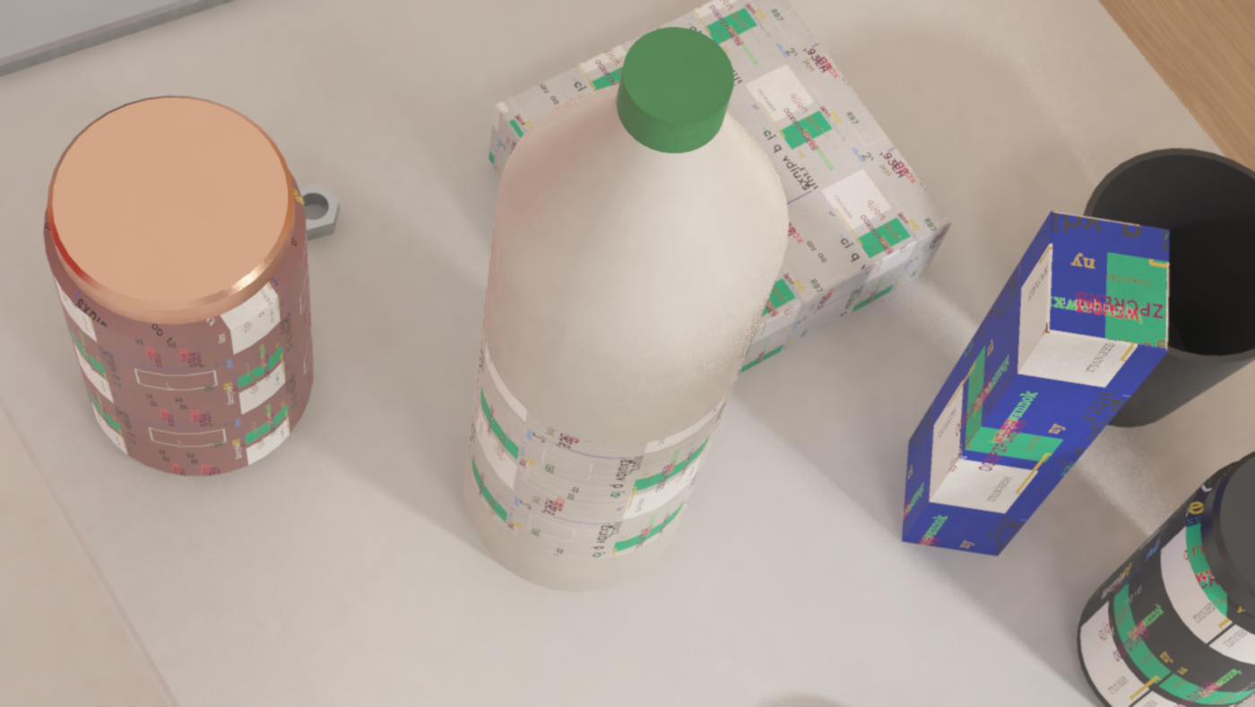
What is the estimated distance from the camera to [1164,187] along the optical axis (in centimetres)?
85.2

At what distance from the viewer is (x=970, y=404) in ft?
2.53

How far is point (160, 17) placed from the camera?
912mm

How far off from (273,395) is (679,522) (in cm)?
17.0

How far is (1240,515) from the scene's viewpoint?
0.72m

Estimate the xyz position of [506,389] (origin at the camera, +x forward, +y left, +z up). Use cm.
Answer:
(70.1, 4.0, -1.2)

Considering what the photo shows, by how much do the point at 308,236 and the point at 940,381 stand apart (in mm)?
267

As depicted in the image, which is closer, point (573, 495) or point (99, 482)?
point (573, 495)

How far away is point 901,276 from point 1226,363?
14.9cm

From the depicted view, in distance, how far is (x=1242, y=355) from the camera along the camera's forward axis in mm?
801

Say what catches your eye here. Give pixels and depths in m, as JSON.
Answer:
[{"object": "bottle", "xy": [618, 315], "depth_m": 0.619}, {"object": "jar", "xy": [184, 283], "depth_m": 0.706}]

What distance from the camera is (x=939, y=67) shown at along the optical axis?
954mm

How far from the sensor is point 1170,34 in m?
1.21

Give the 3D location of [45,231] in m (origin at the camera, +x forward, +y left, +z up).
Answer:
(0.729, 0.197, 0.041)

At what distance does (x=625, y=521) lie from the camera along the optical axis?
2.516 ft

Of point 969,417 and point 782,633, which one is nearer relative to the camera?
point 969,417

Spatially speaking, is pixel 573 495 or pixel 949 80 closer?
pixel 573 495

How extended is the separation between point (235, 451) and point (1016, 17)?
0.41m
